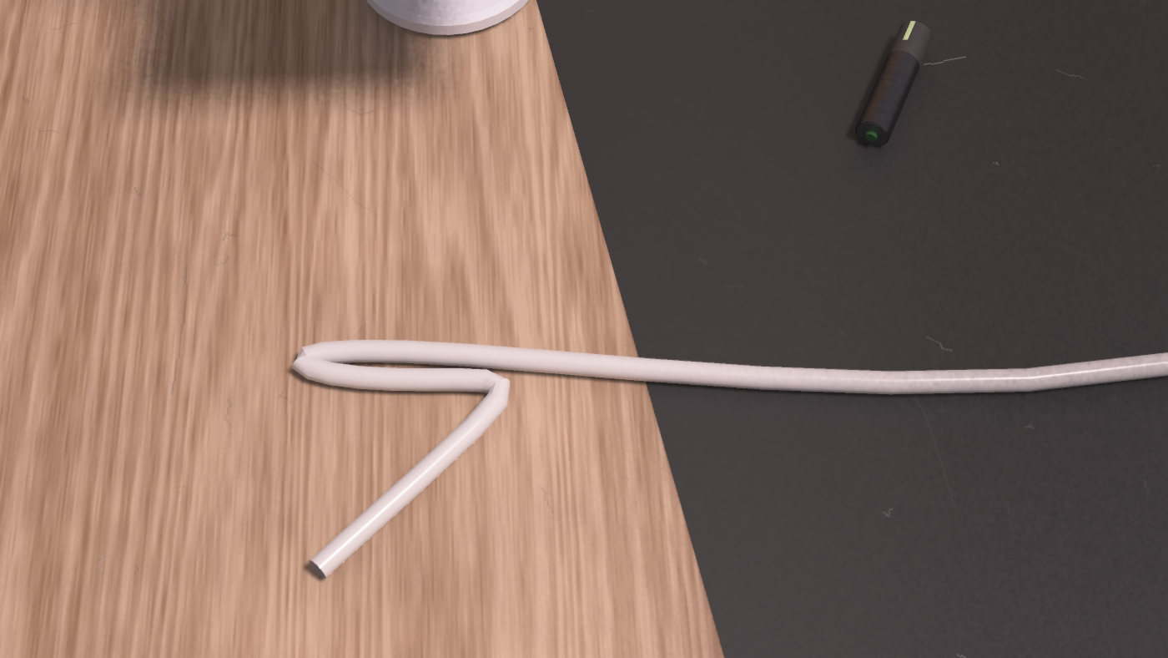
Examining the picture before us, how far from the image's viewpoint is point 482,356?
18.21 inches

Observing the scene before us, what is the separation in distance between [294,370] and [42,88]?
0.135 meters

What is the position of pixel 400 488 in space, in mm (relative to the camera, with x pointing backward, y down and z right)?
(-440, 41, -48)

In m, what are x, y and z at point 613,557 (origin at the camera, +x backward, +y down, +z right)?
(-0.436, 0.059, 0.008)

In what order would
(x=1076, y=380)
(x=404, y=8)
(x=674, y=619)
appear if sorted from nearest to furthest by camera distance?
1. (x=674, y=619)
2. (x=1076, y=380)
3. (x=404, y=8)

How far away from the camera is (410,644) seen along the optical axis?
16.69 inches

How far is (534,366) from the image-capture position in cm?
46.2

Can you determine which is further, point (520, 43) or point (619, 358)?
point (520, 43)

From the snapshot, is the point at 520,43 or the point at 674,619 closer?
the point at 674,619

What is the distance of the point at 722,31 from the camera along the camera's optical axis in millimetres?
534

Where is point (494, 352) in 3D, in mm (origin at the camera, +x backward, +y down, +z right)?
(-463, 6, -24)

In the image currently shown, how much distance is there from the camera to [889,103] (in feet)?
1.654

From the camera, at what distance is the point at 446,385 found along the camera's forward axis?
0.459m

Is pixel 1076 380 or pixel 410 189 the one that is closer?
pixel 1076 380

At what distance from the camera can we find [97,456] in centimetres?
45.4

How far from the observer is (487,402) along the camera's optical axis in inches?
17.88

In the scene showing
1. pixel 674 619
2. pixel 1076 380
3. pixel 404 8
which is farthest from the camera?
pixel 404 8

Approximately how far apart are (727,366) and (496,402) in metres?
0.063

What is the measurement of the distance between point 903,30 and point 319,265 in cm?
19.2

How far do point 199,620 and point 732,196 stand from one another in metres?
0.193

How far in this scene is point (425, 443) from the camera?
455mm

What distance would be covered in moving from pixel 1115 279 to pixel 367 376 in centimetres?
21.2
